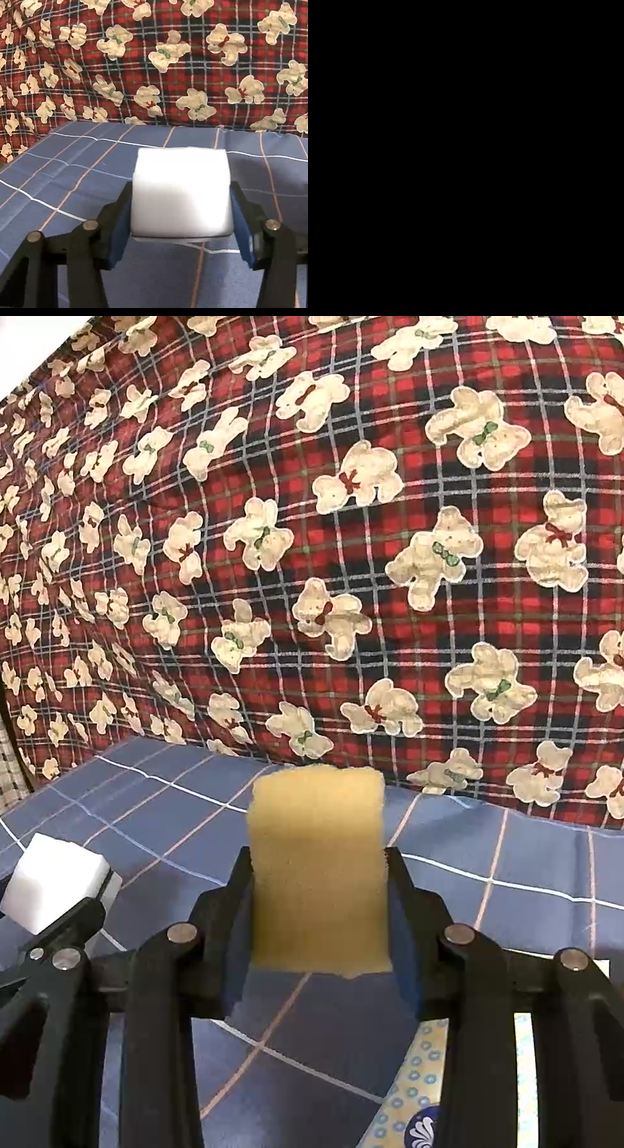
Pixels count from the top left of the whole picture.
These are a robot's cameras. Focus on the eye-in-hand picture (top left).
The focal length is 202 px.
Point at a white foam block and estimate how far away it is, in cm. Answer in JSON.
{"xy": [180, 193], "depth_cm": 10.3}
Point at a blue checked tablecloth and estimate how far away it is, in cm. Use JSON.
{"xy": [56, 173], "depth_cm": 26.7}
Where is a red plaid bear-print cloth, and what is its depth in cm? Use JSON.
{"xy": [188, 8], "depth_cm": 29.5}
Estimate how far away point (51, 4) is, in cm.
31.2
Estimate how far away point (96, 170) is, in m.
0.285
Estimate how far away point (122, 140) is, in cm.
37.3
